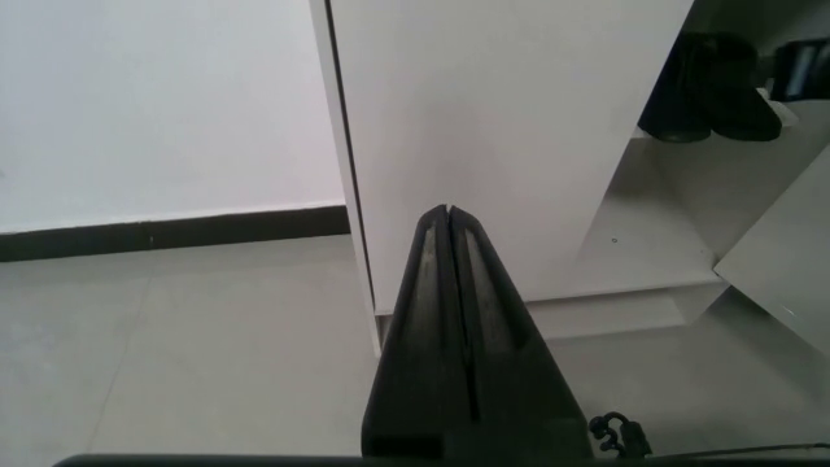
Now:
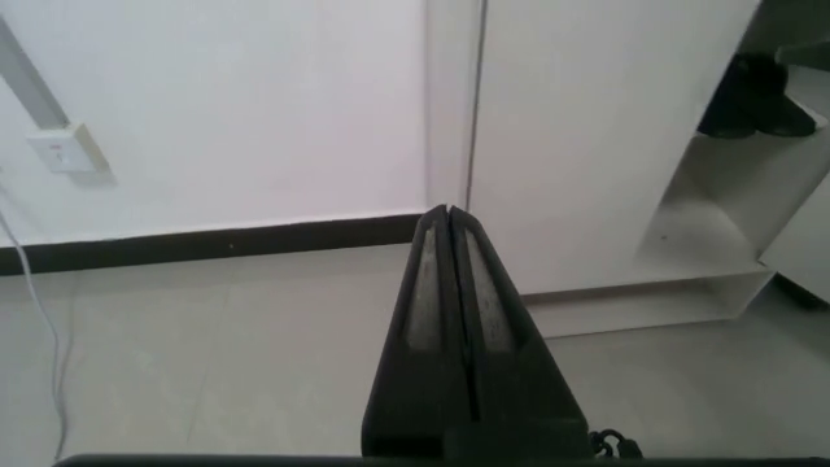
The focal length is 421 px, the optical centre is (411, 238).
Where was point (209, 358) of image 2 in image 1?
[118, 363]
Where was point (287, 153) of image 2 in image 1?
[192, 141]
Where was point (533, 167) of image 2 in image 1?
[426, 180]
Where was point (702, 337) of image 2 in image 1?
[654, 347]
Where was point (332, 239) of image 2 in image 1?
[260, 231]
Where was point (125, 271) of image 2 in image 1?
[38, 264]
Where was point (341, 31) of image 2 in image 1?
out of view
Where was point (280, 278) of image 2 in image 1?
[203, 274]
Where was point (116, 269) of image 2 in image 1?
[28, 262]
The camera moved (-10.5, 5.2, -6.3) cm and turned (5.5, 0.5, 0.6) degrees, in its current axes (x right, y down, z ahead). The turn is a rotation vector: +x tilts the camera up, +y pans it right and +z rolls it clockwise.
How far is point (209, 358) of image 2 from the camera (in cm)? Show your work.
Match in image 1: (118, 363)
Lens distortion: small
Without the rotation = (118, 363) rotated by (-5.5, -0.5, -0.6) degrees = (104, 413)
Parallax in x = 104 - 209 = -105 px
Pixels from centre = 104 - 411 = -307 px
Depth = (focal length × move right - pixels from centre × move ahead) / parallax = (421 × (-10.5) - (-307) × (-6.3)) / (-105) = (-4420.5 - 1934.1) / (-105) = -6354.6 / (-105) = 60.5 cm
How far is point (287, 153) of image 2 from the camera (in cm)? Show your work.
Match in image 1: (192, 141)
Lens distortion: small
Without the rotation = (192, 141) rotated by (-5.5, -0.5, -0.6) degrees = (190, 185)
Parallax in x = 190 - 287 = -97 px
Pixels from centre = 190 - 411 = -221 px
Depth = (focal length × move right - pixels from centre × move ahead) / parallax = (421 × (-10.5) - (-221) × (-6.3)) / (-97) = (-4420.5 - 1392.3) / (-97) = -5812.8 / (-97) = 59.9 cm
